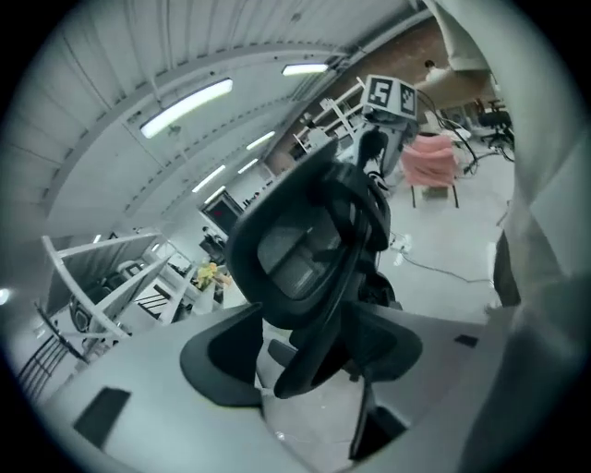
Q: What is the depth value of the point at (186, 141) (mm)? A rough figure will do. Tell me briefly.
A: The range from the camera to the point at (186, 141) is 1953 mm.
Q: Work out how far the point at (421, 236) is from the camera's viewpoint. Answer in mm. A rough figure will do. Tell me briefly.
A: The camera sees the point at (421, 236) at a depth of 1120 mm.
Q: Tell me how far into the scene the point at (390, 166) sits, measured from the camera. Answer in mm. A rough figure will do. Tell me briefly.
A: In this image, the depth of the point at (390, 166) is roughly 238 mm.
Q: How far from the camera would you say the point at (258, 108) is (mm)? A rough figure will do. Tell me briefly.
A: The z-distance from the camera to the point at (258, 108) is 2742 mm.
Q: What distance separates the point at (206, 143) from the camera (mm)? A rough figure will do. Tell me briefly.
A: From the viewpoint of this photo, the point at (206, 143) is 2371 mm away.
